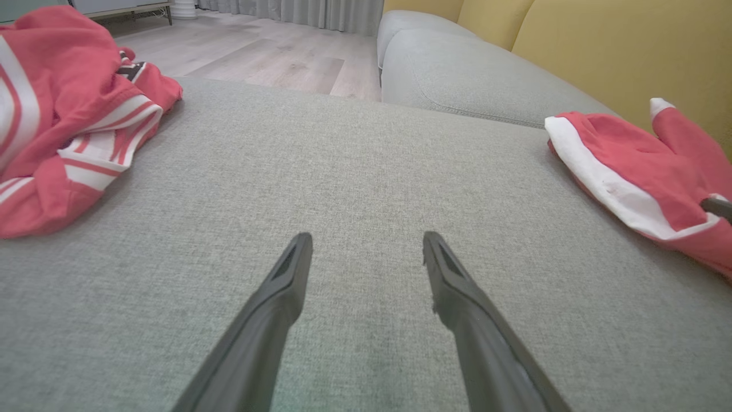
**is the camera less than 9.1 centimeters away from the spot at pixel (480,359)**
Yes.

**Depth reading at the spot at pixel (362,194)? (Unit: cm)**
Approx. 19.3 centimeters.

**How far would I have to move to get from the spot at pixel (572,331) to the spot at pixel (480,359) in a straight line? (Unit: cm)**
Approx. 11.1 centimeters.

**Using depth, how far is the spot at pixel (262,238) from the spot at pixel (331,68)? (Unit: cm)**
Approx. 199.8 centimeters.

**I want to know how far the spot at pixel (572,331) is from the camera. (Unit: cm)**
Approx. 13.8 centimeters.

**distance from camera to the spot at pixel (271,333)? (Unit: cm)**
Approx. 6.9 centimeters.

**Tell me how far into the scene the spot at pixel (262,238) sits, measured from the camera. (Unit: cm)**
Approx. 15.5 centimeters.

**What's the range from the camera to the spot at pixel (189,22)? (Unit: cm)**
Approx. 238.6 centimeters.

